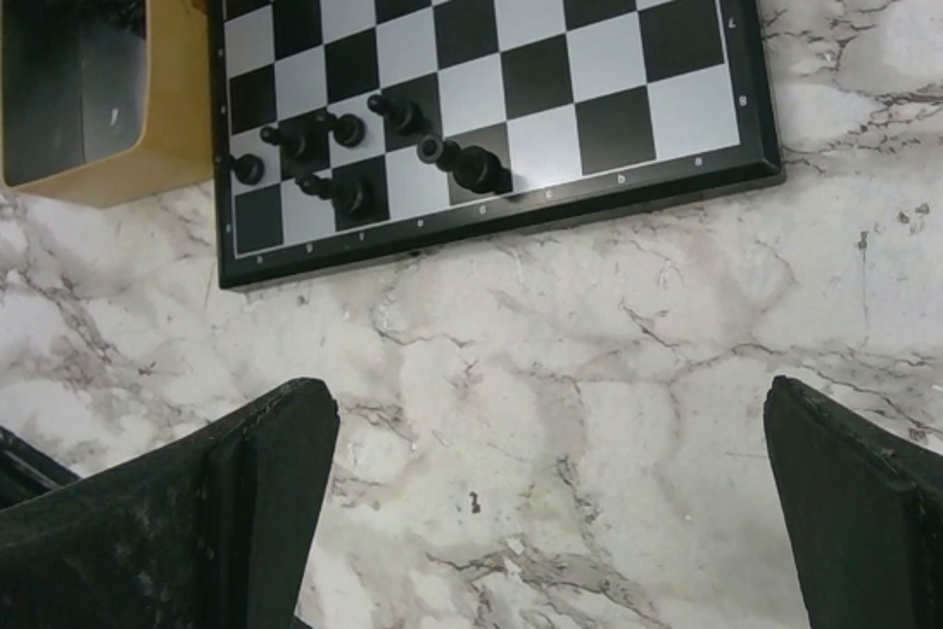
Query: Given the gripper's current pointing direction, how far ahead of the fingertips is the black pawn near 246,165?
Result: About 21.1 cm
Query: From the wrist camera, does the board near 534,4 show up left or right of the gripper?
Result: Left
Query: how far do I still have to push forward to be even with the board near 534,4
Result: About 22.3 cm
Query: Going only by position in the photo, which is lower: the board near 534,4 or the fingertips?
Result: The fingertips
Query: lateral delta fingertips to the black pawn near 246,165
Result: Left 15.8 cm
